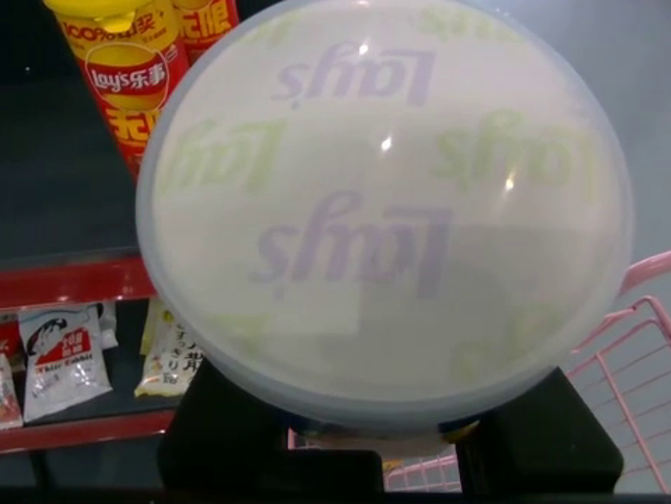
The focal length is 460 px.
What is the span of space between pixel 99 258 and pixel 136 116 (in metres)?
0.157

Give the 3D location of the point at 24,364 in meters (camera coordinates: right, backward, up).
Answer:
(-0.524, -0.761, -0.190)

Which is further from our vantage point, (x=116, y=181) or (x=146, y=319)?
(x=146, y=319)

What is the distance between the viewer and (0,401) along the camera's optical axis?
2.368ft

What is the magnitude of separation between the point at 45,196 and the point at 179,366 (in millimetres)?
390

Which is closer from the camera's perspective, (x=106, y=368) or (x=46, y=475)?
(x=106, y=368)

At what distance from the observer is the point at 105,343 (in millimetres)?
765

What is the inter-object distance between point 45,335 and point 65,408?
0.407 feet

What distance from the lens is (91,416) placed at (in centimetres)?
72.6

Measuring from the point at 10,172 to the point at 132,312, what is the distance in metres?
0.410

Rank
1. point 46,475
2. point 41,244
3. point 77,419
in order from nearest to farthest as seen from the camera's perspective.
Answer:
point 41,244 → point 77,419 → point 46,475

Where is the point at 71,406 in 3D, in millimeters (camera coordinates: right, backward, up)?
(-424, -728, -249)

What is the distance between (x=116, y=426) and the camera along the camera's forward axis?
2.411ft

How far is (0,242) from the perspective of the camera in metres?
0.401

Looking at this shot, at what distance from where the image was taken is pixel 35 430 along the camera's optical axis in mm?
720

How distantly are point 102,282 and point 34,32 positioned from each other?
0.339 meters

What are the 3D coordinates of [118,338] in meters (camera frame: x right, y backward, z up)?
(-0.379, -0.791, -0.151)

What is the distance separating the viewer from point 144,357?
775 millimetres

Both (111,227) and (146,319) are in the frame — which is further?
(146,319)

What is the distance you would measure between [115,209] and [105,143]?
10.4 cm

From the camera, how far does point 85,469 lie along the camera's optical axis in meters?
1.046

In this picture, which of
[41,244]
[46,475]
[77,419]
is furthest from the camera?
[46,475]

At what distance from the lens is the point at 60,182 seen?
44.8 cm
